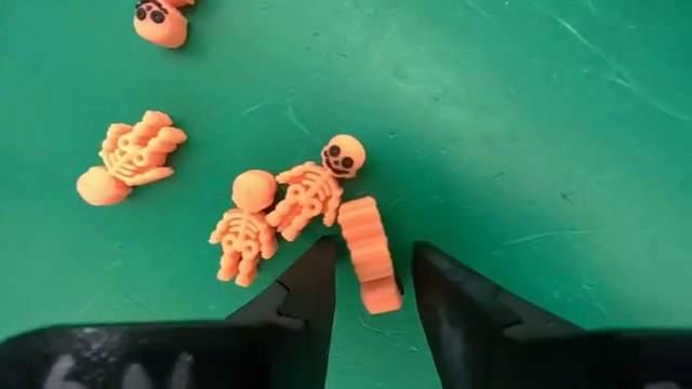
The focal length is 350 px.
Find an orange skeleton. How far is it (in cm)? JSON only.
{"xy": [314, 193], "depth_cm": 9.4}
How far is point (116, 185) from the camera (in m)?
0.10
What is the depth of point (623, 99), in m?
0.10
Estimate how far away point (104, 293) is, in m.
0.12
